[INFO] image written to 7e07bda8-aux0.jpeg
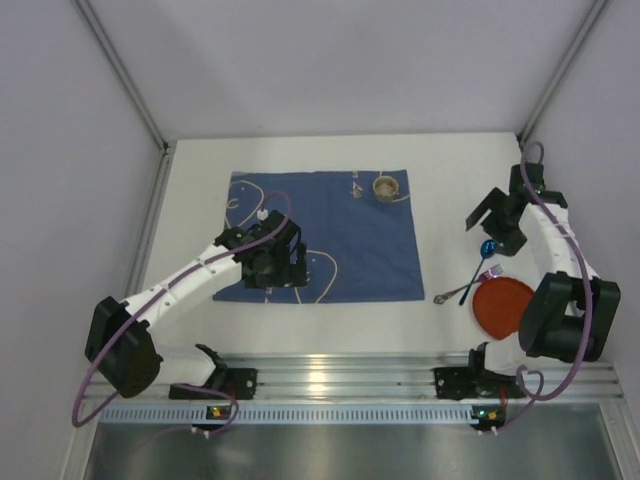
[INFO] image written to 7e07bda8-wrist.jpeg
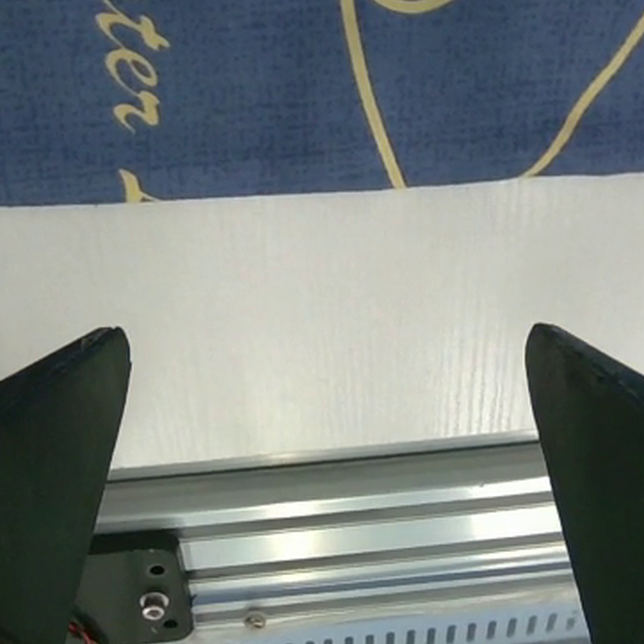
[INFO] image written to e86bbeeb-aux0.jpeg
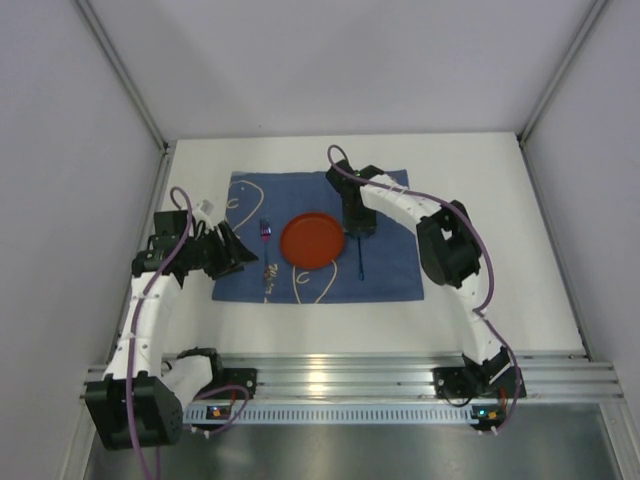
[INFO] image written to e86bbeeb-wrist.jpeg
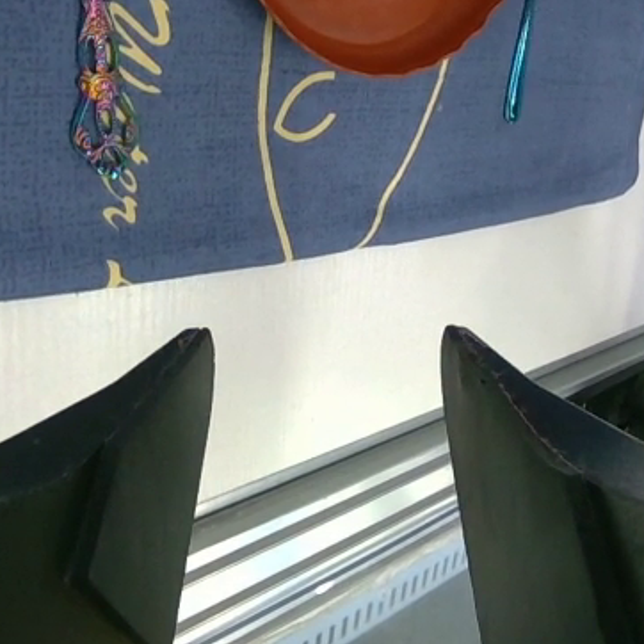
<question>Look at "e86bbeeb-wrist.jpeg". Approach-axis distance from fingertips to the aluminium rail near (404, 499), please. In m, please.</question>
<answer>Something like 0.090 meters.</answer>
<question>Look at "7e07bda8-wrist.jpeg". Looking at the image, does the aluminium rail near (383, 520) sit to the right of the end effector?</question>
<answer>Yes</answer>
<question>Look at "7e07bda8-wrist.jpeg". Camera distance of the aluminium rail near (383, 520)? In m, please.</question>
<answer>Its depth is about 0.322 meters.</answer>
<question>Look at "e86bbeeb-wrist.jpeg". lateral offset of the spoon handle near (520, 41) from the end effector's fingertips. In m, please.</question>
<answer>It's 0.109 meters to the right.</answer>
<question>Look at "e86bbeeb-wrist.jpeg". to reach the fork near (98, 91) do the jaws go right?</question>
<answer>No</answer>
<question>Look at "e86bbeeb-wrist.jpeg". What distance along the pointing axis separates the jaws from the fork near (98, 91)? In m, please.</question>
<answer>Around 0.122 meters to go.</answer>
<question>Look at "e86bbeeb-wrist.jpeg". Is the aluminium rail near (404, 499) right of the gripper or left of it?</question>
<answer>The answer is right.</answer>
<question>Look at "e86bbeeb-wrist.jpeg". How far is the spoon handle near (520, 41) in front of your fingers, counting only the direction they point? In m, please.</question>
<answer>0.261 meters or so.</answer>
